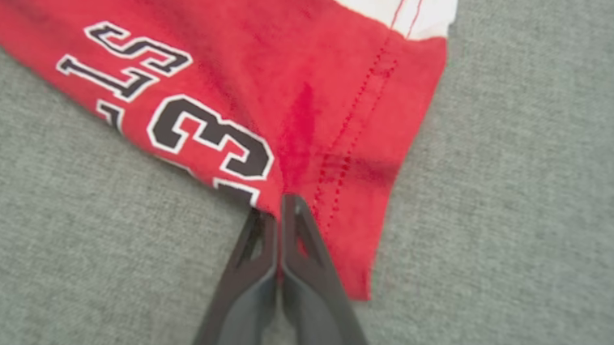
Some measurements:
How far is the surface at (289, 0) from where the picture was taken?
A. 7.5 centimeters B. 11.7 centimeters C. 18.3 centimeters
B. 11.7 centimeters
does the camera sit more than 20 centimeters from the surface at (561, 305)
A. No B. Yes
A. No
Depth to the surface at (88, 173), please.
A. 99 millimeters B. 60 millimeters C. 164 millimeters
A. 99 millimeters
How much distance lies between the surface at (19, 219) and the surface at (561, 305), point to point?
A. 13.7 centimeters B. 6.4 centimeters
A. 13.7 centimeters
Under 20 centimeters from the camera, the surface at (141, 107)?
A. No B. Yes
B. Yes
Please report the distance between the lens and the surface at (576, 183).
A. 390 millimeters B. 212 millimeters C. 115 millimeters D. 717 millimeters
C. 115 millimeters
